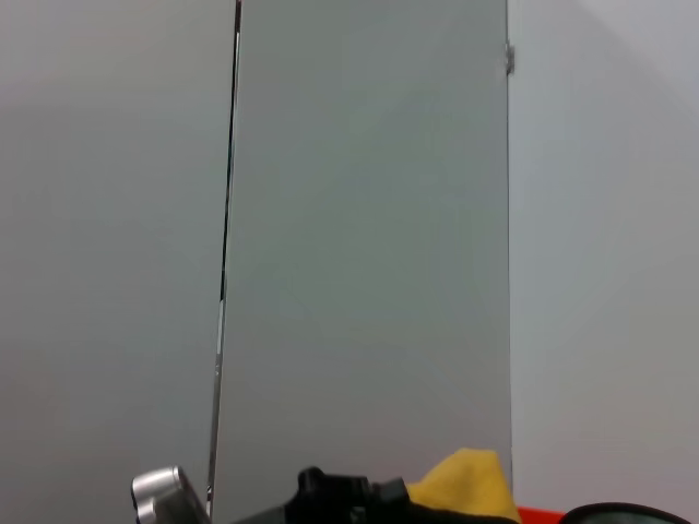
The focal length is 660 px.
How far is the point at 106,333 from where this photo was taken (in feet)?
2.52

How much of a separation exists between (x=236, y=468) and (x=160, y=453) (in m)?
0.09

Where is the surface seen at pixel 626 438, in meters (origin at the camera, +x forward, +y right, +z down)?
(0.719, 0.290, 0.188)

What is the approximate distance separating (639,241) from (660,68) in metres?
0.19

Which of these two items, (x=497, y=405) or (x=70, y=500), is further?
(x=497, y=405)

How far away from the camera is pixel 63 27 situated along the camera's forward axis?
2.613 feet

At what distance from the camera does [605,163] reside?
0.79 metres

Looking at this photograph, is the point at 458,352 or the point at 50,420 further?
the point at 458,352

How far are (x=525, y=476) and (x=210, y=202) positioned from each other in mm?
533

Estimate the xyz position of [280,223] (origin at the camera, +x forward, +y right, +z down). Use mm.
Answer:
(839, -98, -52)

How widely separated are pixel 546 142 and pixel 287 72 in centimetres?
35.5

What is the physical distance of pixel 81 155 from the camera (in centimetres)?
78.5

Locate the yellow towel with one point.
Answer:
(469, 485)

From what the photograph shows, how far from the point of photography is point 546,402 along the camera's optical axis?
839mm

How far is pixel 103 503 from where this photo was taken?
0.73 meters

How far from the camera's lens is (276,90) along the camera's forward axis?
2.825ft

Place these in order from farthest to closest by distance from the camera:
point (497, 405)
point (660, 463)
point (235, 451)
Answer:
point (497, 405) → point (235, 451) → point (660, 463)

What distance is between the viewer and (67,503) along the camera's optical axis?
0.73 m
